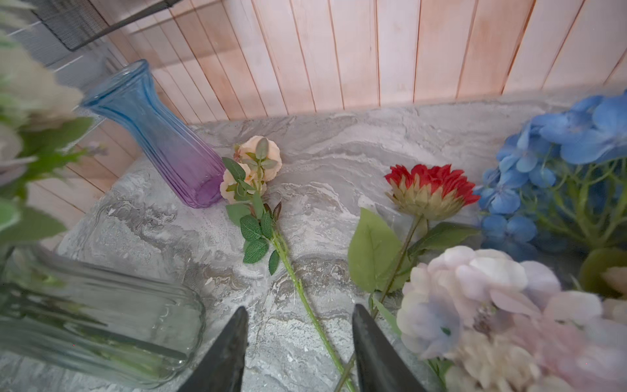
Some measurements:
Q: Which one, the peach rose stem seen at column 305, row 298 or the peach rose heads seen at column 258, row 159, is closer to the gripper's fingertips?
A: peach rose stem
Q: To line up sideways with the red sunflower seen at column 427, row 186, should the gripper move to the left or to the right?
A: right
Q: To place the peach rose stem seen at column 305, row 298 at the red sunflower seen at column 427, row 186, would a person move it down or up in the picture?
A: up
